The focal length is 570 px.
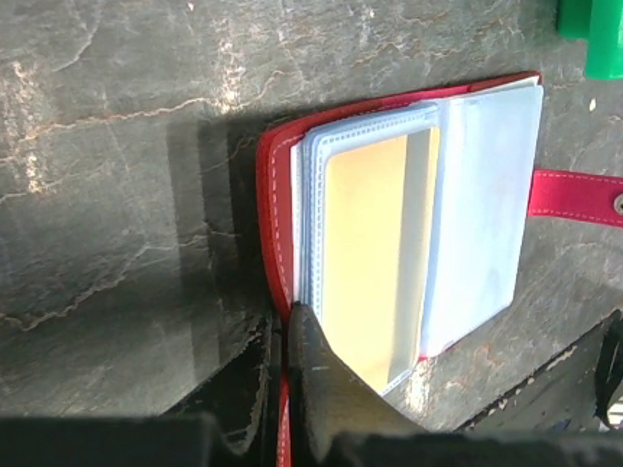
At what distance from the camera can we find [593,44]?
21.0 centimetres

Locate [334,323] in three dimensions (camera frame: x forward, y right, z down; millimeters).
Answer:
(158, 6, 25)

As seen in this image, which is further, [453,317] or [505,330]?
[505,330]

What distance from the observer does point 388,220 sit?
0.541ft

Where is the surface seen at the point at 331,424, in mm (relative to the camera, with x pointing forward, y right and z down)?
(75, 3, 25)

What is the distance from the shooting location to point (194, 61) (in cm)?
12.4

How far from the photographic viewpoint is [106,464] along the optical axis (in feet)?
0.103

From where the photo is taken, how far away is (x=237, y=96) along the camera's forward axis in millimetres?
134

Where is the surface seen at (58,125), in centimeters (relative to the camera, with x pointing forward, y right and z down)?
(10.7, -4.8, -2.1)

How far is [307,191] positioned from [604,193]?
0.131 meters

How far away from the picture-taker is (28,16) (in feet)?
0.323

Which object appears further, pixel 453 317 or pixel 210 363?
pixel 453 317

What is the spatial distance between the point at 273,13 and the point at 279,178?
4.0cm

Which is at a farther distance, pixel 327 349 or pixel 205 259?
pixel 205 259

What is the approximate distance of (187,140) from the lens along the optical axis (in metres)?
0.128

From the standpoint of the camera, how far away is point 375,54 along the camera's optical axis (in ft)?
0.536

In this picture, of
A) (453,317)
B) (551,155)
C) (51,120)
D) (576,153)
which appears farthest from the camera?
(576,153)

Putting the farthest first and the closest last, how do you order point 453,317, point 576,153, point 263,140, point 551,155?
point 576,153 > point 551,155 > point 453,317 > point 263,140

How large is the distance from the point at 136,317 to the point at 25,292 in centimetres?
2.7

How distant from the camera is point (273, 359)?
108 mm

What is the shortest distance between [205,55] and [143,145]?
24mm

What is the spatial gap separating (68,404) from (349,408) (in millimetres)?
74
